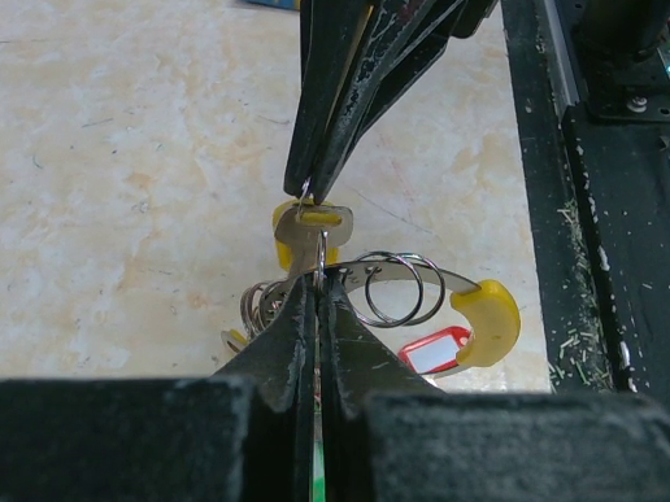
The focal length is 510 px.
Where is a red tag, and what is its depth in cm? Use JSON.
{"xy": [430, 356], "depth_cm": 28.7}
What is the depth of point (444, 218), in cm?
34.3
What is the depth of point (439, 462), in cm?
3.1
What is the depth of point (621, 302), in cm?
30.2
